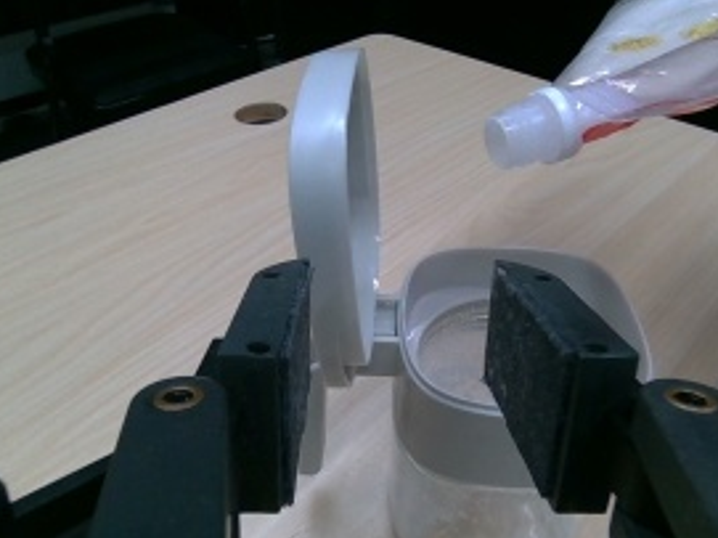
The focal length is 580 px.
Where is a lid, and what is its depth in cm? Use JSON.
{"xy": [332, 168], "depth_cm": 11.4}
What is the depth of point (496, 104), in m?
0.541
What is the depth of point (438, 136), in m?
0.494
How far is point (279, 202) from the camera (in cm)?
42.0
